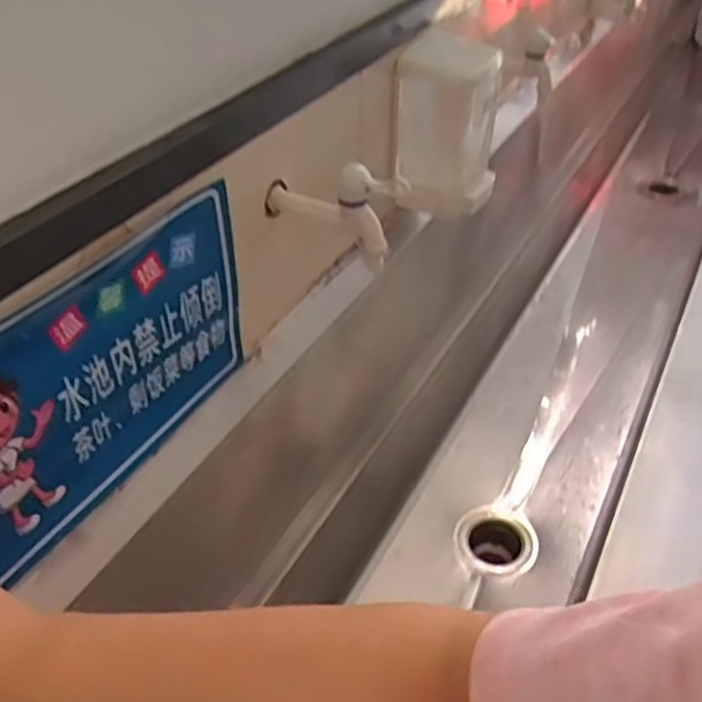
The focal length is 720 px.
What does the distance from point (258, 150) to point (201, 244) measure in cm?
26.2

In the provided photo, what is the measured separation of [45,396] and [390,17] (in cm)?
78.1

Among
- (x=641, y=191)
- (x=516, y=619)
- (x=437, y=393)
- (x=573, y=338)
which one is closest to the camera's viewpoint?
(x=516, y=619)

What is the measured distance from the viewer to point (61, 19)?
1.299 meters

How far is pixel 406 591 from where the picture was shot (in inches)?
42.04

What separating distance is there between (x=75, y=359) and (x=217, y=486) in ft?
1.859

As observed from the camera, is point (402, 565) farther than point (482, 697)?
Yes

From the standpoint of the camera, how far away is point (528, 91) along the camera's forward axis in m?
1.465

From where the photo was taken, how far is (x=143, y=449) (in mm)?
610

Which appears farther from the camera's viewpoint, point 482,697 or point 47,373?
point 47,373

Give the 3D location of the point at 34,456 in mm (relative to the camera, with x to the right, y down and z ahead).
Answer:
(-222, 74, 502)

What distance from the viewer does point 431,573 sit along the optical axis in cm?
108.8

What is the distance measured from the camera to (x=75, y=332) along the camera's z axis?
1.627 feet

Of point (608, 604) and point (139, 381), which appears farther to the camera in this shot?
point (139, 381)

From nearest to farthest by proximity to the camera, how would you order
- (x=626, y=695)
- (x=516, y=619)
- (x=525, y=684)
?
1. (x=626, y=695)
2. (x=525, y=684)
3. (x=516, y=619)

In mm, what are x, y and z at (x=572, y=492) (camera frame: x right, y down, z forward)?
(352, 226, 1139)

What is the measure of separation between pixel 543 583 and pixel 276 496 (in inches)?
15.97

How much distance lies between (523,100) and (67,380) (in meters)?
1.263

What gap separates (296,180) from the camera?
2.713ft

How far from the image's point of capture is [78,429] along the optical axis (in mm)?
533

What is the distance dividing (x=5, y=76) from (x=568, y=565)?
4.562 feet

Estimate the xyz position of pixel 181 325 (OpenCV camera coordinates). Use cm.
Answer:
(-14.1, -2.1, 59.5)

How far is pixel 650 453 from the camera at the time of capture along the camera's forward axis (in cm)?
92.7
